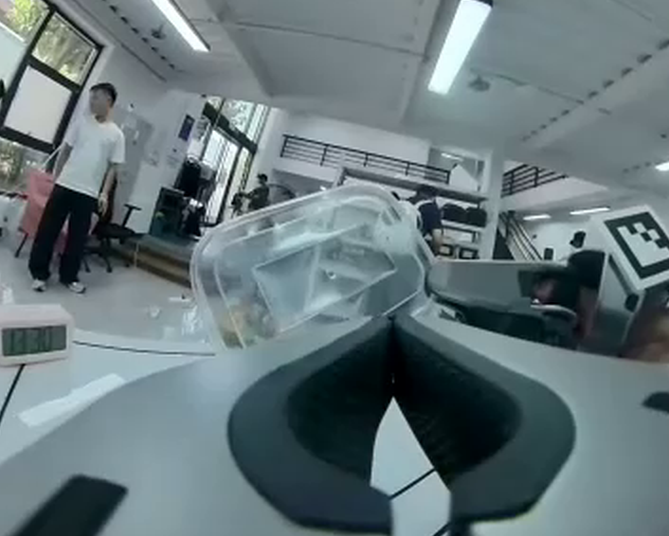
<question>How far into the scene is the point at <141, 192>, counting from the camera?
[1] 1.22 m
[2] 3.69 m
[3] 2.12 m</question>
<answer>2</answer>
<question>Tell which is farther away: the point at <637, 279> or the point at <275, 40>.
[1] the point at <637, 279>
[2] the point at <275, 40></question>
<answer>2</answer>
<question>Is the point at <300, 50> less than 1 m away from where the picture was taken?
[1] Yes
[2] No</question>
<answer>2</answer>
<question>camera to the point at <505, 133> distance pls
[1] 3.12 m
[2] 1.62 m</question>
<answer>1</answer>
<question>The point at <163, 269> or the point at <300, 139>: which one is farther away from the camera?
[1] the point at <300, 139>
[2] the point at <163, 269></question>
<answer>1</answer>
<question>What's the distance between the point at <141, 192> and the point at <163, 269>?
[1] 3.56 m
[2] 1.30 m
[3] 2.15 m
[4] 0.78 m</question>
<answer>2</answer>
